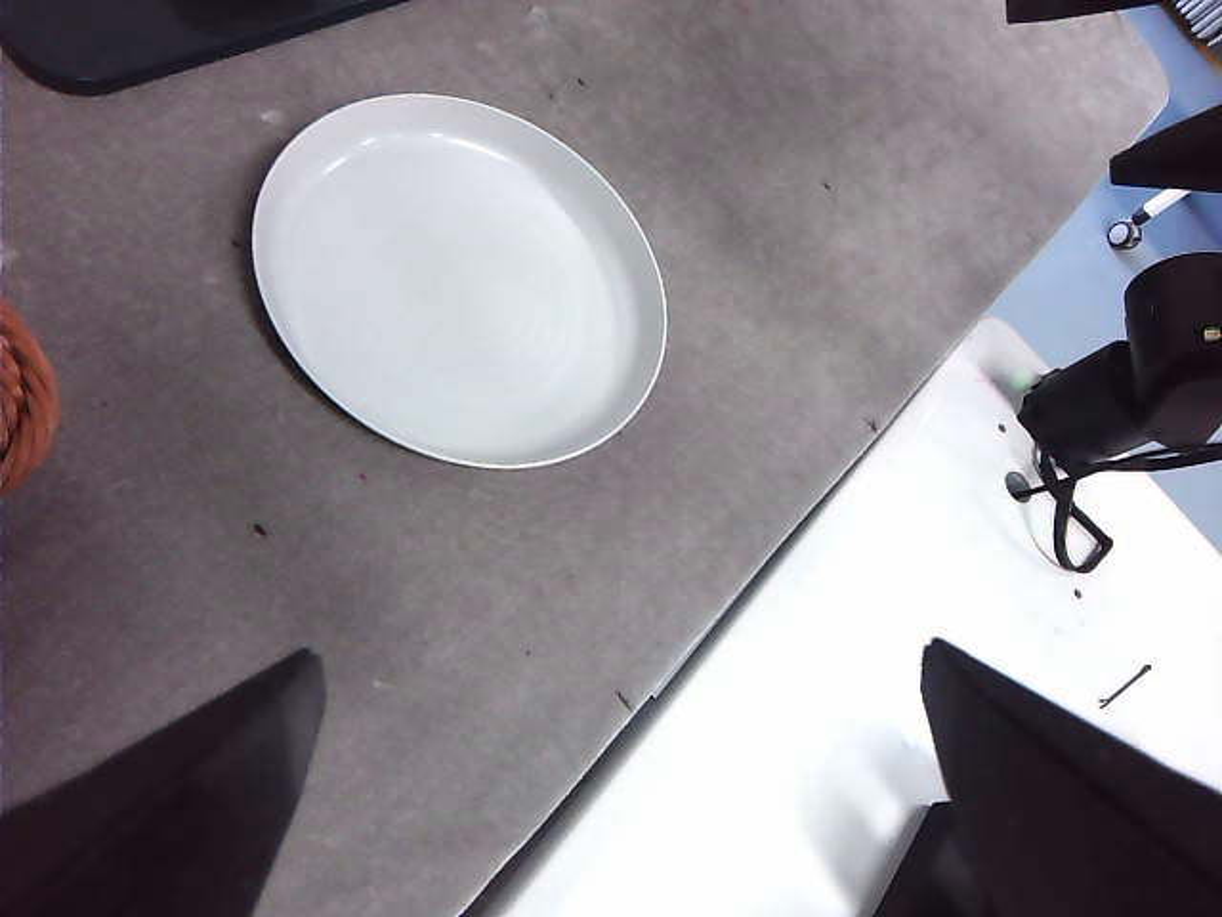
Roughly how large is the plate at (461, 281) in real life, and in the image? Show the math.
True span ≈ 18.7 cm
Edges: (268, 174), (650, 387)
Apparent span = sqrt((650 - 268)^2 + (387 - 174)^2) = 437 px
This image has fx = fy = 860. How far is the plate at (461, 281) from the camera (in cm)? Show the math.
Depth = focal length * true span / apparent span = 860 * 18.7 / 437 = 36.8 cm
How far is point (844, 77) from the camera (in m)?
0.592
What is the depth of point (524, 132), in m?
0.427
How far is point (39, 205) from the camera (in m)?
0.330
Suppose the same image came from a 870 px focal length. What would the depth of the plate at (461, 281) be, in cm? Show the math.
Depth = focal length * true span / apparent span = 870 * 18.7 / 437 = 37.2 cm
